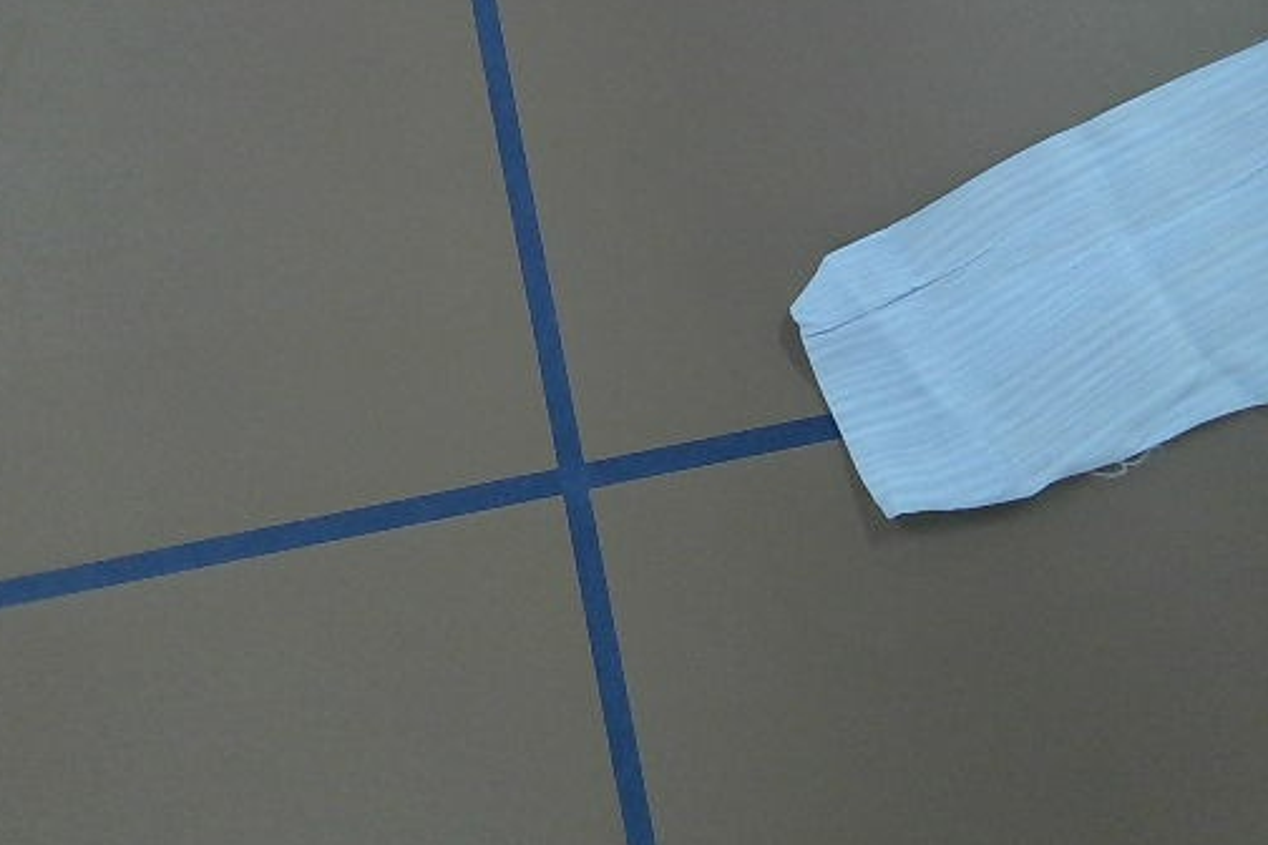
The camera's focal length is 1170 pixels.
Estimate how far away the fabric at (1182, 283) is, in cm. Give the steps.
Real size ≈ 12.4 cm
Endpoints: (1098, 116), (1244, 406)
Size in the image = sqrt((1244 - 1098)^2 + (406 - 116)^2) = 325 px
Distance from the camera = focal length * real size / size in the image = 1170 * 12.4 / 325 = 44.6 cm
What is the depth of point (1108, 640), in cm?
42.6
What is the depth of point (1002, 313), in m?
0.448
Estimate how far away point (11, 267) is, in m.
0.466
